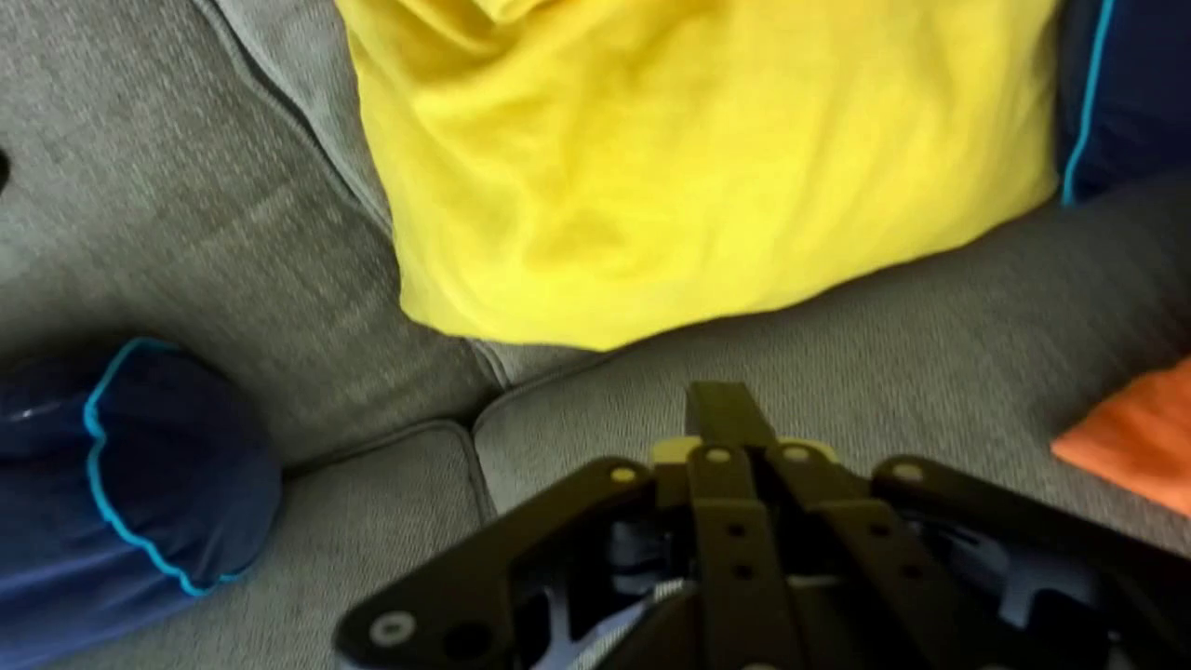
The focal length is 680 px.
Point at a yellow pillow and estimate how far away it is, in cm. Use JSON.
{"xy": [707, 177], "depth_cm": 27.3}
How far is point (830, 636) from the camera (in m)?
0.085
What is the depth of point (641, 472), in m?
0.120
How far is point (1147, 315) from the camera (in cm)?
35.8
